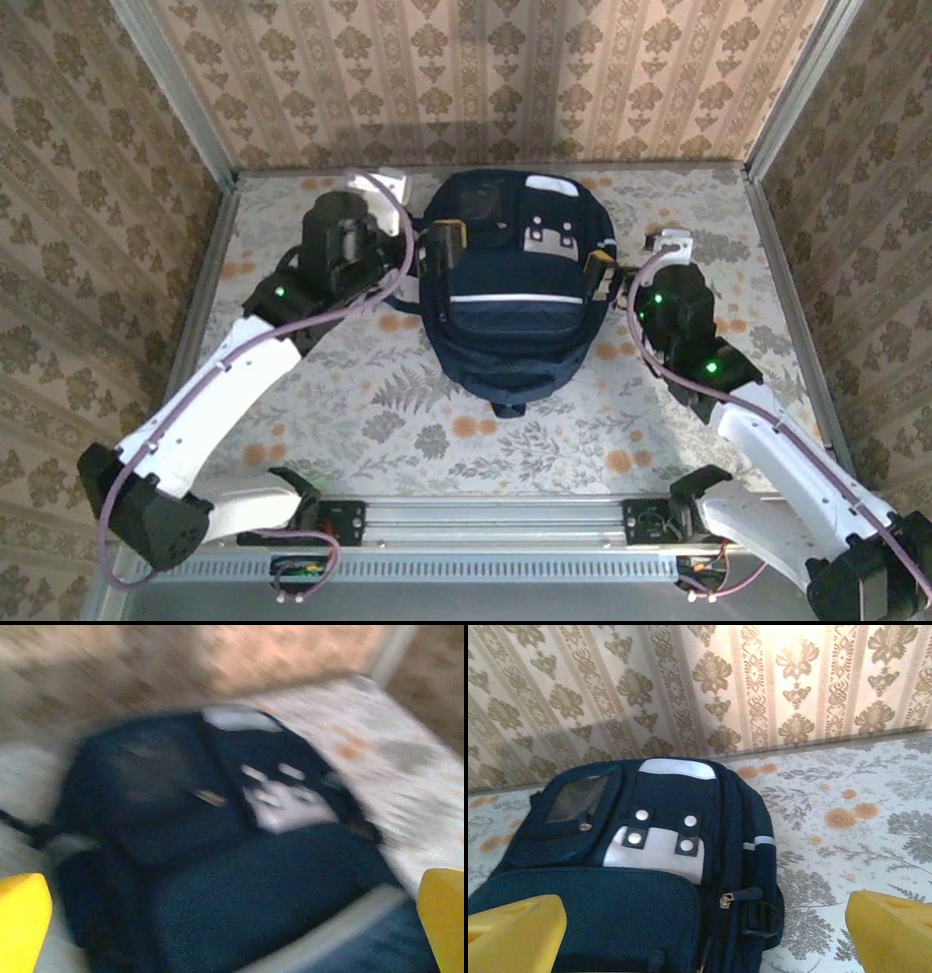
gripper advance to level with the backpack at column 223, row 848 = 7.9 inches
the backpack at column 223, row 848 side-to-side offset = left: 0.2 inches
